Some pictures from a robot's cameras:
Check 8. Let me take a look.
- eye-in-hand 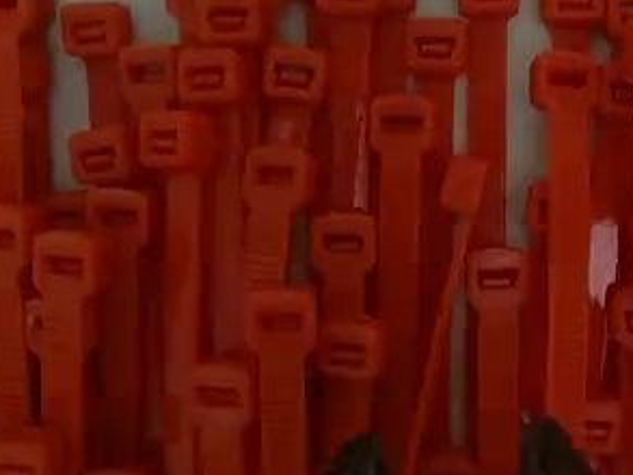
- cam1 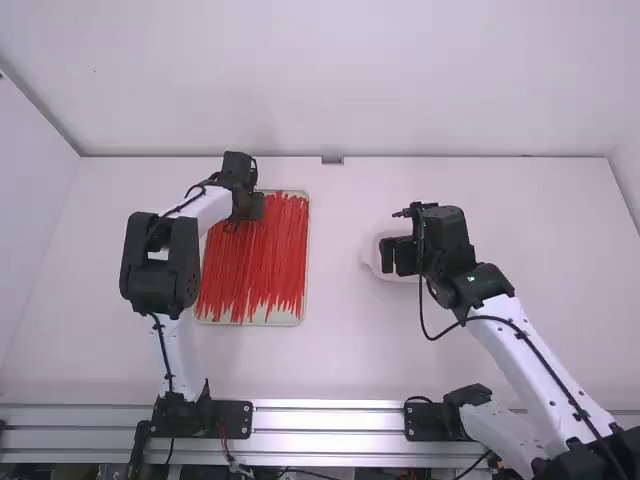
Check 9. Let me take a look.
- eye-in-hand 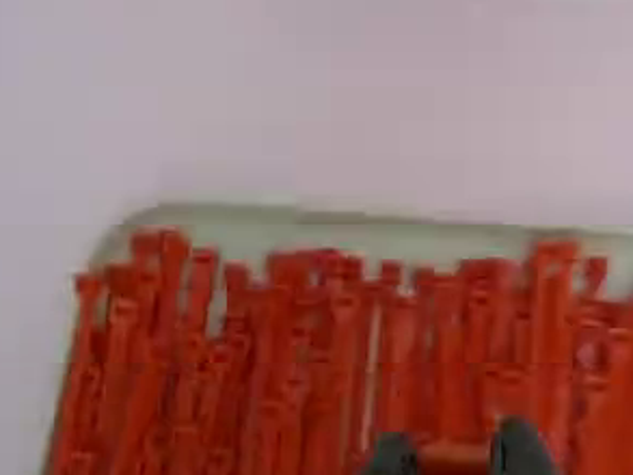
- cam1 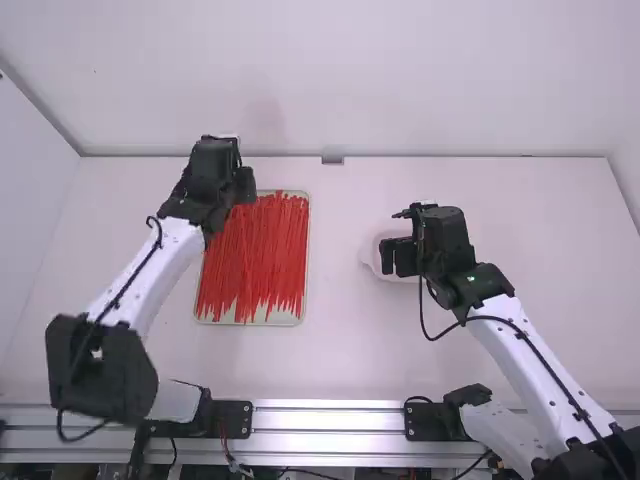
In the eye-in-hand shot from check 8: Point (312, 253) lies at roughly 122 millimeters from the camera.
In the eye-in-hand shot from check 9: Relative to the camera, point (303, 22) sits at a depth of 384 millimeters.
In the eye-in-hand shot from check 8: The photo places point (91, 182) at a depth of 129 millimeters.
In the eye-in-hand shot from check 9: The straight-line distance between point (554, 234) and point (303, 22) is 150 millimeters.
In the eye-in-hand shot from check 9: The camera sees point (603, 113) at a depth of 357 millimeters.
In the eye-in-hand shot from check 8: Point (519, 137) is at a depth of 122 millimeters.
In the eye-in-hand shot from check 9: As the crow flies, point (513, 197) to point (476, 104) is 47 millimeters.
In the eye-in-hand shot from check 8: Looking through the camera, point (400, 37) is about 122 millimeters away.
